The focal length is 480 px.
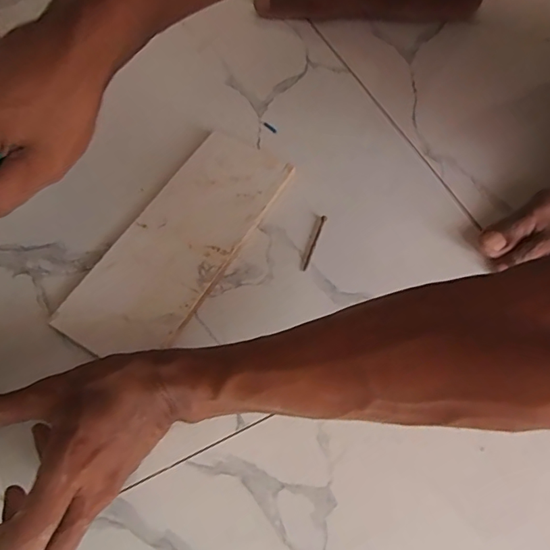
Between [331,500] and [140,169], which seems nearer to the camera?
[331,500]

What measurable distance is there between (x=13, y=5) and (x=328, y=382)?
0.580 meters

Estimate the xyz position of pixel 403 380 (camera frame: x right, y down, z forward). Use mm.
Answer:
(63, 52, 232)

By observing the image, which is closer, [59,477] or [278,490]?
[59,477]

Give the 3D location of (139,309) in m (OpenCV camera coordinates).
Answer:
(-0.104, 0.026, 0.367)

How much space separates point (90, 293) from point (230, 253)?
0.375 ft

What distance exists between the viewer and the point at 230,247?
39.1cm

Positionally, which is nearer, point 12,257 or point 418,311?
point 418,311

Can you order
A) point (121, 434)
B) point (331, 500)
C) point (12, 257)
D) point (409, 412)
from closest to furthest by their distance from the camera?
1. point (409, 412)
2. point (121, 434)
3. point (331, 500)
4. point (12, 257)

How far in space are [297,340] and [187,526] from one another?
14.5cm

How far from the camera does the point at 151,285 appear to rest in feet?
1.237

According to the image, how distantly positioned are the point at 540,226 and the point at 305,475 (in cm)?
26.8

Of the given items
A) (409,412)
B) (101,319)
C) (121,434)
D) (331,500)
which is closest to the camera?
(409,412)

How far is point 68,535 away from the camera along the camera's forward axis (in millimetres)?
248

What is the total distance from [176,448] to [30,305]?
0.552ft

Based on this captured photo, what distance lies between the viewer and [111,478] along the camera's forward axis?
26.9 cm

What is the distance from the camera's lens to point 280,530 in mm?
309

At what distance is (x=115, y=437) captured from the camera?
27.3 cm

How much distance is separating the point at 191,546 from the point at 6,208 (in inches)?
9.34

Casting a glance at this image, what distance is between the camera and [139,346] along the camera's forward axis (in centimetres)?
35.3

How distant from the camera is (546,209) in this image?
1.262ft

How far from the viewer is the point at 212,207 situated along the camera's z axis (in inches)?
16.09

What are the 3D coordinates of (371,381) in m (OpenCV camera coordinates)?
(0.049, 0.054, 0.241)
